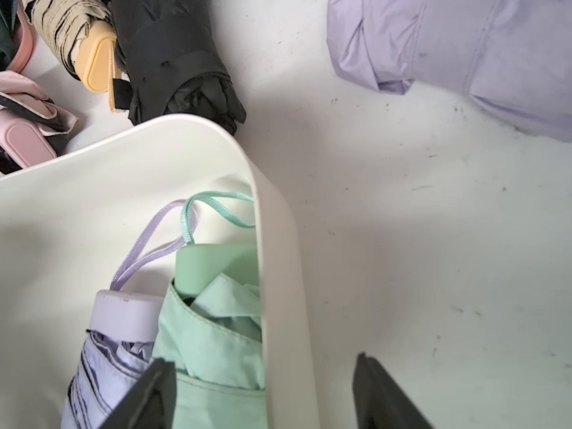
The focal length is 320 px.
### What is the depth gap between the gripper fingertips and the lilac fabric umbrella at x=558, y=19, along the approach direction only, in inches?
3 inches.

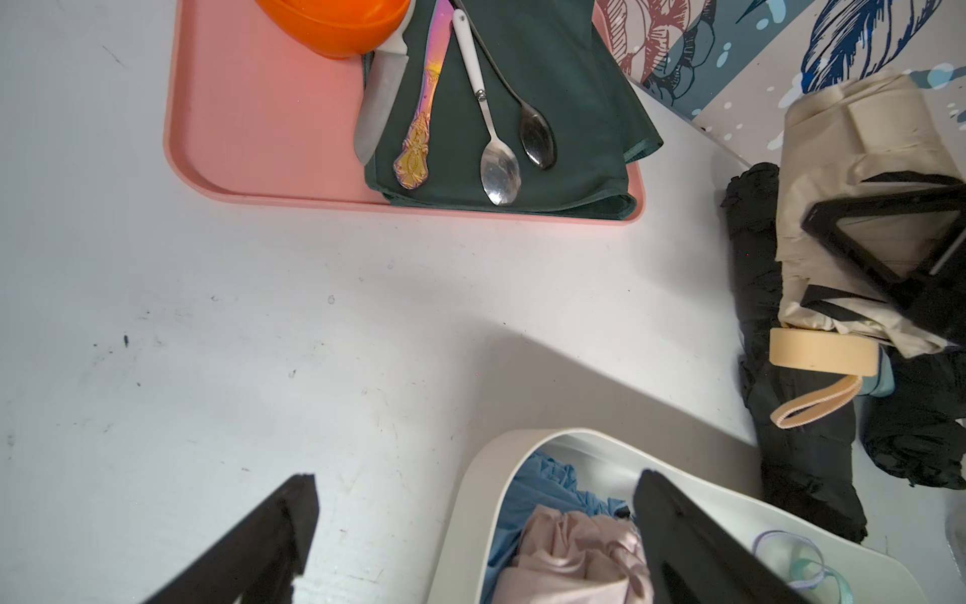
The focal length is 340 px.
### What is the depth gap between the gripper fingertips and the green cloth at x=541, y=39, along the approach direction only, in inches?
13 inches.

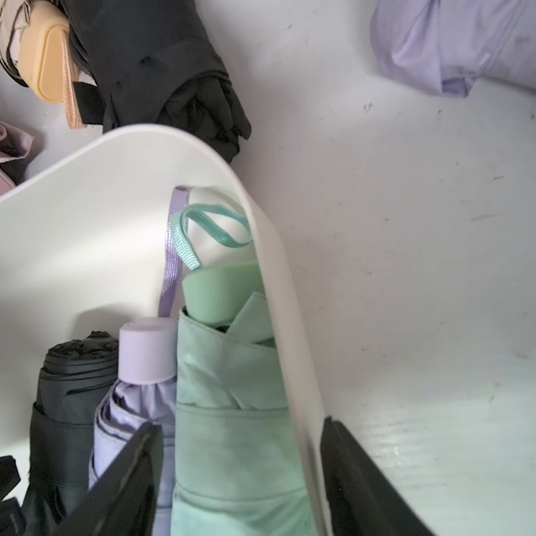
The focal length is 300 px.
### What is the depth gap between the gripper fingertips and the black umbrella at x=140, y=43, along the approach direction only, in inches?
4 inches.

